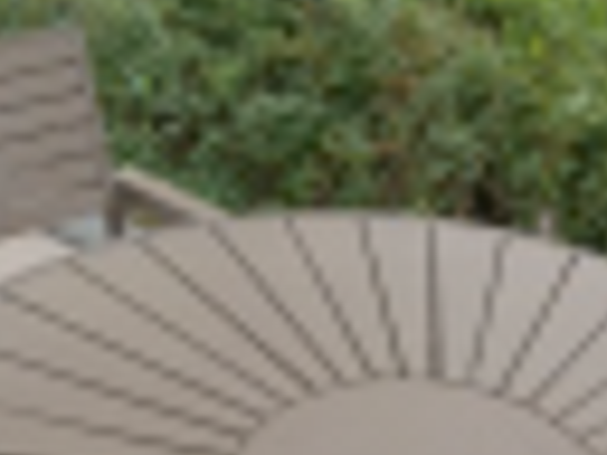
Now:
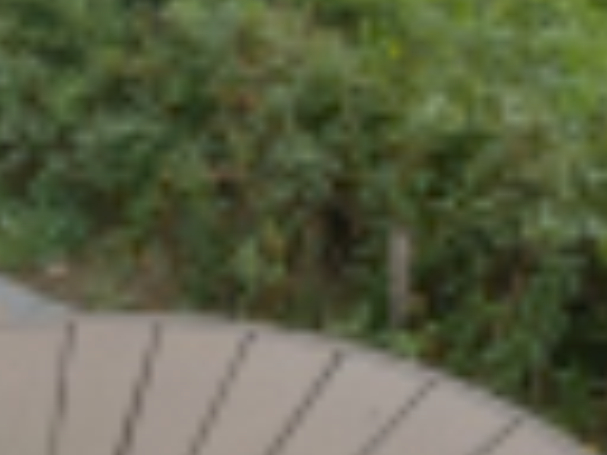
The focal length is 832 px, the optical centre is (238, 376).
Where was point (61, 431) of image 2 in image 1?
[377, 288]
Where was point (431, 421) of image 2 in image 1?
out of view
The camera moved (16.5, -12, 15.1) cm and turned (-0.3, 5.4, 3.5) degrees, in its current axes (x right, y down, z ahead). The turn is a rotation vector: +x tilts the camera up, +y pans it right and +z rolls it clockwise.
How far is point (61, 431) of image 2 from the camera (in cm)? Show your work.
Match in image 1: (377, 288)
Lens distortion: small
With the camera's turn undone = (377, 288) rotated by (0.3, -5.4, -3.5) degrees = (292, 279)
Shift in x = 292 − 61 = 231 px
Pixels from centre = 292 − 238 = 54 px
Depth = (focal length × move right − pixels from centre × move ahead) / shift = (832 × 16.5 − 54 × 15.1) / 231 = (13728 − 815.4) / 231 = 12912.6 / 231 = 55.9 cm
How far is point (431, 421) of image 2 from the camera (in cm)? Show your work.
Match in image 1: out of view, so can't triangulate
Depth by eye ≈ 56.9 cm
